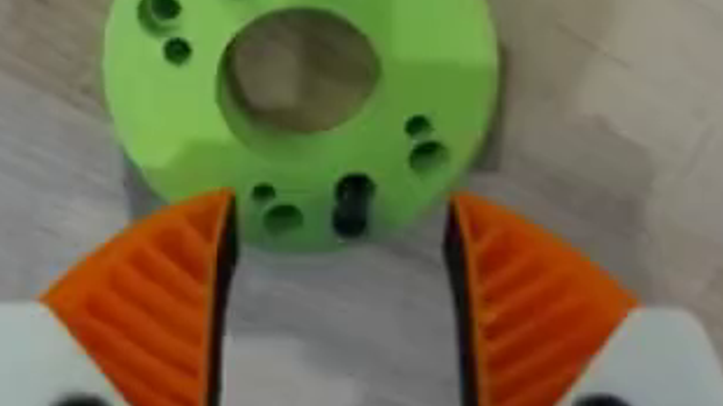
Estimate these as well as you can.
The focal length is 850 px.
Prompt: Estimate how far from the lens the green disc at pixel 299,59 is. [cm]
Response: 21.4 centimetres

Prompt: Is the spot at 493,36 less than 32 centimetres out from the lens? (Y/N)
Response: Y

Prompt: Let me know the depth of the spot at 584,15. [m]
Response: 0.212 metres

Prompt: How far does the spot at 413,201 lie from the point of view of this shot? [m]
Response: 0.212 metres

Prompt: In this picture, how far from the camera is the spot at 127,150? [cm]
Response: 22.5 centimetres

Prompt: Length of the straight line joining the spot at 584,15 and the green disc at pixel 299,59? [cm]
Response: 7.1 centimetres

